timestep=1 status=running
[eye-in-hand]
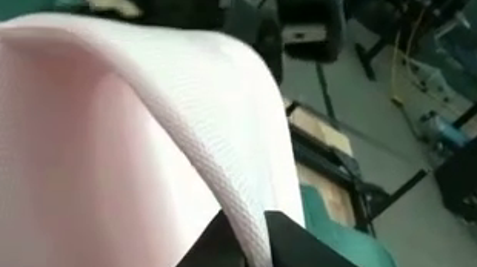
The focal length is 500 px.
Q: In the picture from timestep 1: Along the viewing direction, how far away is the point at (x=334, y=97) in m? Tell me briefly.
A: 3.8 m from the camera.
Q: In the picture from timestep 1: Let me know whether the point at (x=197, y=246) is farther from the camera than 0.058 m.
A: Yes
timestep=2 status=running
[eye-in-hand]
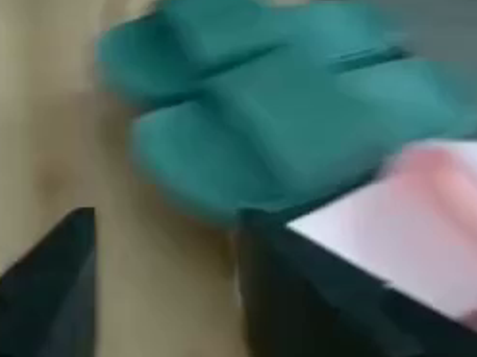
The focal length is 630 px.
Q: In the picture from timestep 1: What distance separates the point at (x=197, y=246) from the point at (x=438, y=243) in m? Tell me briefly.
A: About 3.3 m.
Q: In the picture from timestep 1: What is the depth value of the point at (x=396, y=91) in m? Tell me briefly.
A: Approximately 4.8 m.
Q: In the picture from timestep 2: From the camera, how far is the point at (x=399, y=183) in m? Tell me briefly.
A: Approximately 0.4 m.
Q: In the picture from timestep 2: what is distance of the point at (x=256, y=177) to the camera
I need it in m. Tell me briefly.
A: Roughly 0.4 m.
